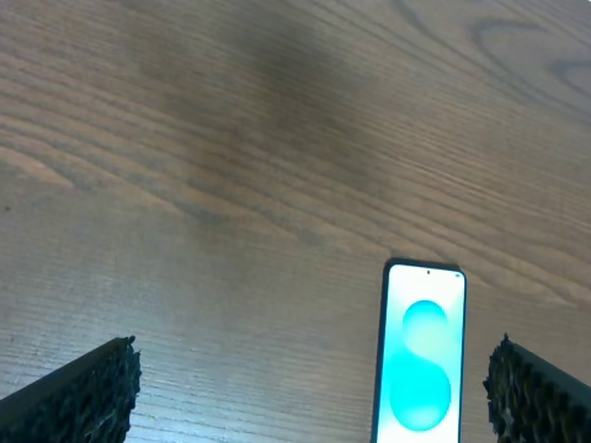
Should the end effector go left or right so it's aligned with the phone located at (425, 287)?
Right for the phone located at (425, 287).
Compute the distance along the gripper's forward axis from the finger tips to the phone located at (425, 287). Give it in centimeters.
Looks like 20.2 cm.
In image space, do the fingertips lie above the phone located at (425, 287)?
No.
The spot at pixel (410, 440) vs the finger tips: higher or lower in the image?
The spot at pixel (410, 440) is lower in the image.
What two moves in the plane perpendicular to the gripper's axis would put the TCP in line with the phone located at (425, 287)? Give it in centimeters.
You'd move 9.0 cm right and 12.2 cm down.
